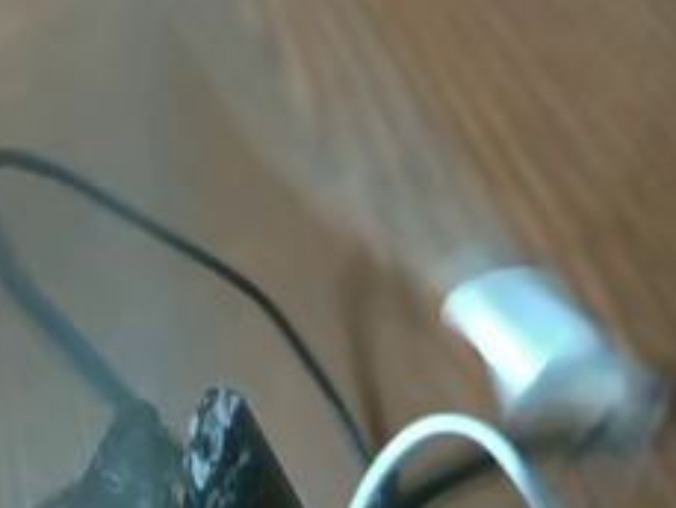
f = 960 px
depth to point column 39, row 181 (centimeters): 44
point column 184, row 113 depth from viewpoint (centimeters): 43
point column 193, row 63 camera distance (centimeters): 44
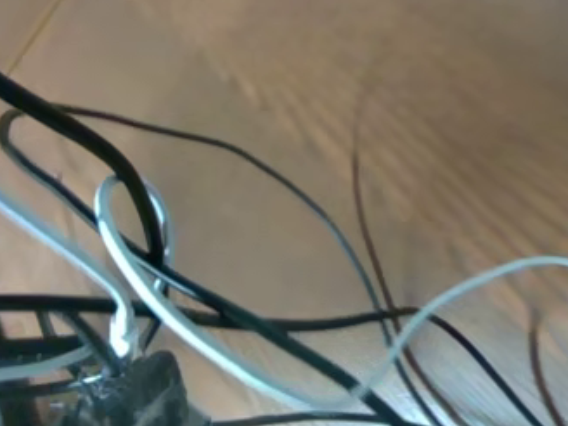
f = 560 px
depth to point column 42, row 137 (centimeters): 78
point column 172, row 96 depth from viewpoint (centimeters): 63
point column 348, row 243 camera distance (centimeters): 42
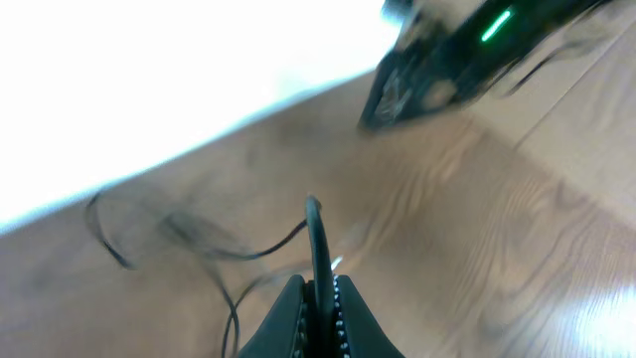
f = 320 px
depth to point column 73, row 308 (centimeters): 38
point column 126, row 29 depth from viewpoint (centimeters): 38
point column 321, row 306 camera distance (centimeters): 8
